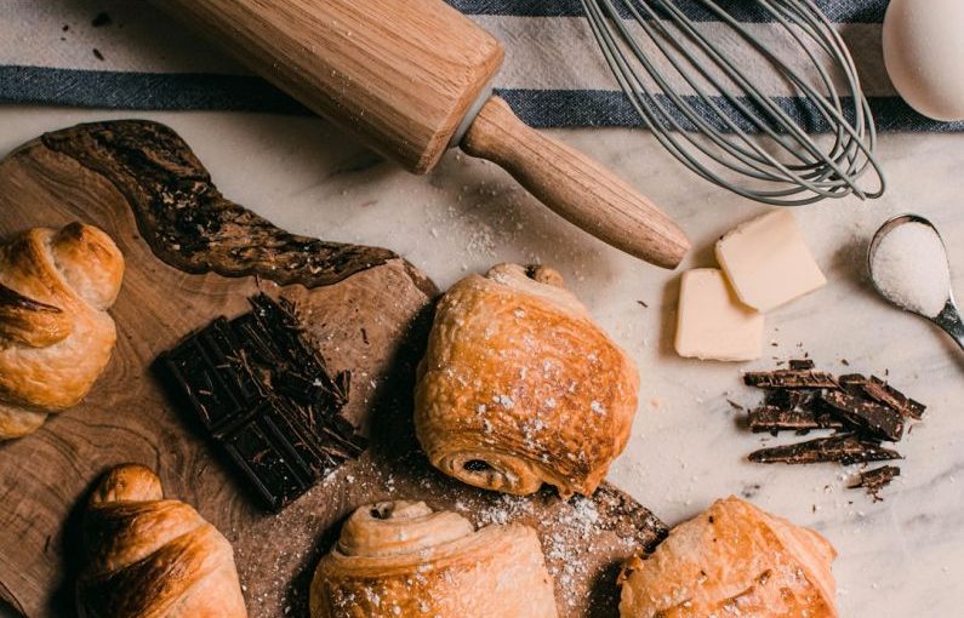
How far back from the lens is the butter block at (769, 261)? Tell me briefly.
Close to 61.1 cm.
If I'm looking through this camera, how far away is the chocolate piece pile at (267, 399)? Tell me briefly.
56.8 cm, roughly.
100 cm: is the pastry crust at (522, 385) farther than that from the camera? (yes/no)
no
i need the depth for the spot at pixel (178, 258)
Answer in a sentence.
The depth is 57.1 cm.
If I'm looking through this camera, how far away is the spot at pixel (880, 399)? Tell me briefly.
Looks like 61.7 cm.
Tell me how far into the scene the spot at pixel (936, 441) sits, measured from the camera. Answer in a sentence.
Its depth is about 63.0 cm.
